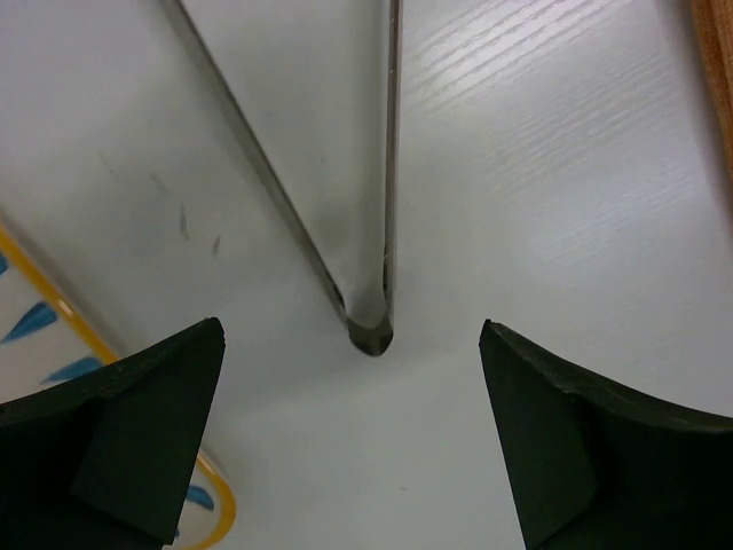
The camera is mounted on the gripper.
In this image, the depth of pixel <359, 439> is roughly 25.4 centimeters.
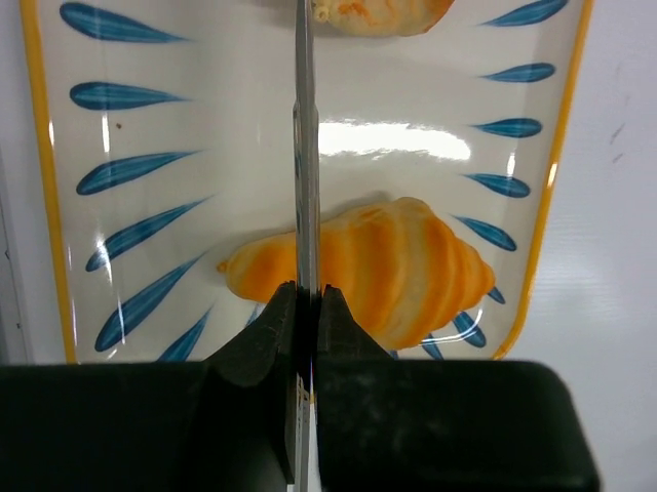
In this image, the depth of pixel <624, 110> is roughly 26.2 centimeters.
